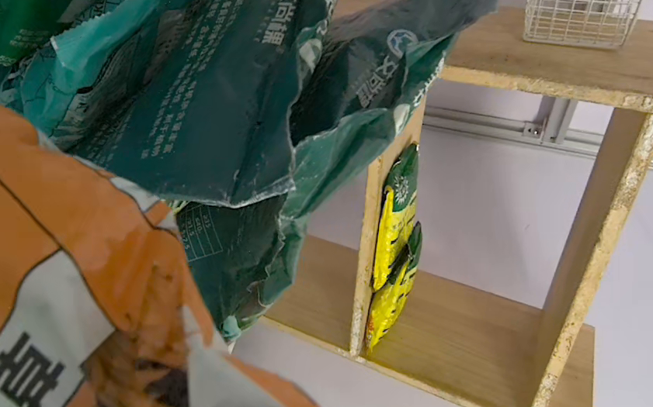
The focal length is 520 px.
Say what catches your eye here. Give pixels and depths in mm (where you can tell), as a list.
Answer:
- shelf (626, 74): 492 mm
- orange bag (10, 348)

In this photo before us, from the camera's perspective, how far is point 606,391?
32.52 inches

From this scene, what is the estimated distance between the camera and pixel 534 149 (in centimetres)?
99.9

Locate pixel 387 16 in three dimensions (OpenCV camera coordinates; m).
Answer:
(0.031, -0.097, 0.300)

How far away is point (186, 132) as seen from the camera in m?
0.205

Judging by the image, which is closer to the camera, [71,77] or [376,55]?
[71,77]

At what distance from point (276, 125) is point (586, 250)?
18.70 inches

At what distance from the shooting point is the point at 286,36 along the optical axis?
0.227 meters

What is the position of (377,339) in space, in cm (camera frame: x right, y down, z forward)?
(5.9, 16.8, 72.3)

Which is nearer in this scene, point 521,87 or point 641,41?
point 521,87

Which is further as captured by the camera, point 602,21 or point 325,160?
point 602,21

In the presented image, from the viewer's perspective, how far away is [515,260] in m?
0.924

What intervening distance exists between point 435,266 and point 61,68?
790 millimetres

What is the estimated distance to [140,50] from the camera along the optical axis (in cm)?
28.9

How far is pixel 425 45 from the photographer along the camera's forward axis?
0.925 ft

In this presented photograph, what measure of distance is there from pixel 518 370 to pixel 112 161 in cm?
63.5

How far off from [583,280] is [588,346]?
9.82 inches

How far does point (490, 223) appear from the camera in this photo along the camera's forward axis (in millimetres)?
955
